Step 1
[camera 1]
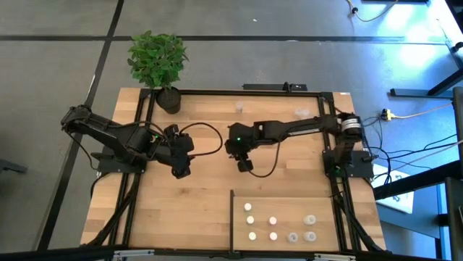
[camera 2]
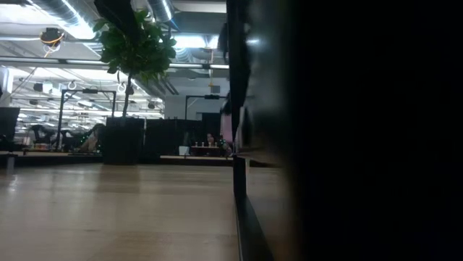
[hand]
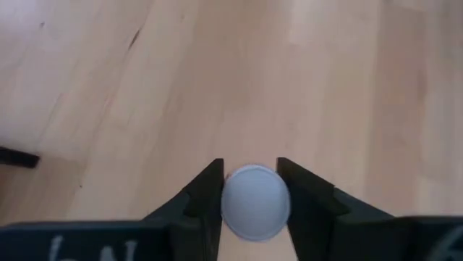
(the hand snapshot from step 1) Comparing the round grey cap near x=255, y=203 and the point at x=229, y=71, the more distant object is the point at x=229, y=71.
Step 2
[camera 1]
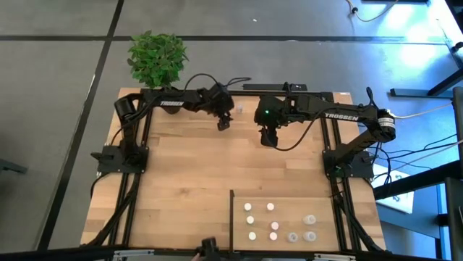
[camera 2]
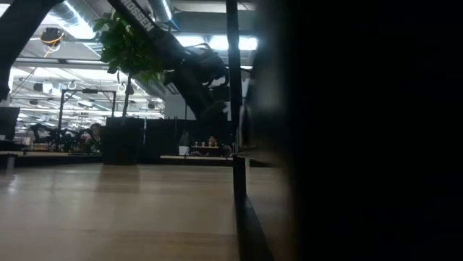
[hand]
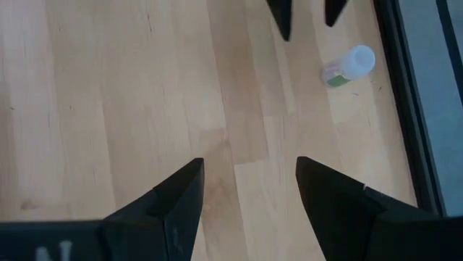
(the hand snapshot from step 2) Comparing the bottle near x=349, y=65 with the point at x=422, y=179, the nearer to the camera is the bottle near x=349, y=65.
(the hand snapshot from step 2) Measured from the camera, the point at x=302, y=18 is 32.1cm away.
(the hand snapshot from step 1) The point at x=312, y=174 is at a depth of 9.0cm.
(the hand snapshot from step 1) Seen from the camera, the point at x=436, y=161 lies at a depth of 21.6cm.
